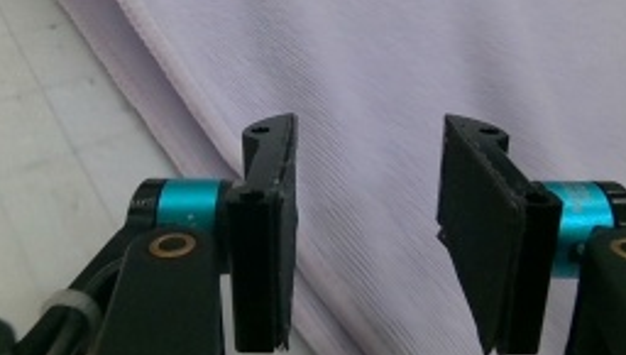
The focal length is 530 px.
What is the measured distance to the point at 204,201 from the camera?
81mm

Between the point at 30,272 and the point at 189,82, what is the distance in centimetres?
6.1

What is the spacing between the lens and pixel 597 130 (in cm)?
19.2

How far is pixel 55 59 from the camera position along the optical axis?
154 mm

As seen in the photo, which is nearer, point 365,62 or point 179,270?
point 179,270

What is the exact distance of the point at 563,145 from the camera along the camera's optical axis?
184 millimetres

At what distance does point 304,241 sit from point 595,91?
0.145 m

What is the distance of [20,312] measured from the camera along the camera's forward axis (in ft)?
0.377

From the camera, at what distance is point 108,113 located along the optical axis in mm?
148

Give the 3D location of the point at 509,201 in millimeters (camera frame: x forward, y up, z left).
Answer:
(75, -3, -28)

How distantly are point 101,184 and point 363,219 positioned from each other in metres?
0.067

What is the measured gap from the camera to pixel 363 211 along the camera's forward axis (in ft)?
0.461

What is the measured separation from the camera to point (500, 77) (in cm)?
19.1

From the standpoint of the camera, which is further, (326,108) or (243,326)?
(326,108)

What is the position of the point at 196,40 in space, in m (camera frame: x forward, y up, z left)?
(0.163, 0.043, 0.036)

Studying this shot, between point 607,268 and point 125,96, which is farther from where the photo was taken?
point 125,96

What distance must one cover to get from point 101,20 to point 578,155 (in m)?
0.165
